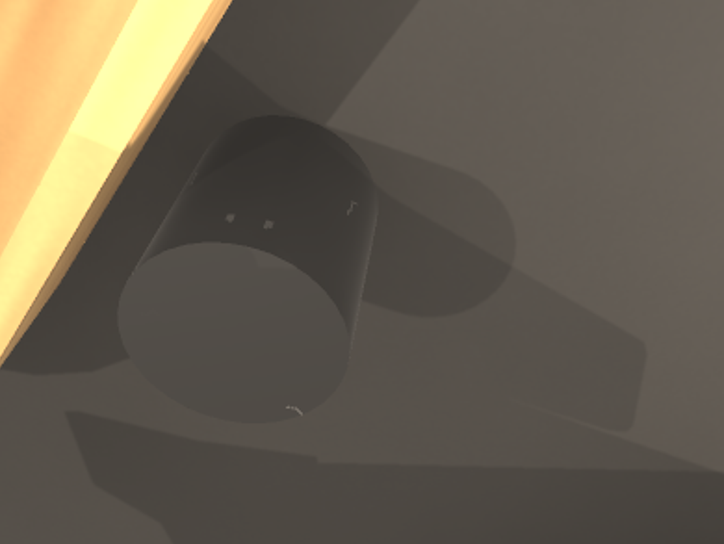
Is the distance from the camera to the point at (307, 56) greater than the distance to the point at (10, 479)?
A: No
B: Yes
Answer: A
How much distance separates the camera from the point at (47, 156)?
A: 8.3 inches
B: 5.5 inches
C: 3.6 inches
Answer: C
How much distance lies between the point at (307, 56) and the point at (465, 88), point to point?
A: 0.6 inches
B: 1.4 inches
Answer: A
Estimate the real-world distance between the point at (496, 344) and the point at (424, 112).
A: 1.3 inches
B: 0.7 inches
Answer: A
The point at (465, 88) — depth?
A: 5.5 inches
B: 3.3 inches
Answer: B
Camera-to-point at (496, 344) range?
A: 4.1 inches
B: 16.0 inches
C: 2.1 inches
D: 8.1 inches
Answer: A
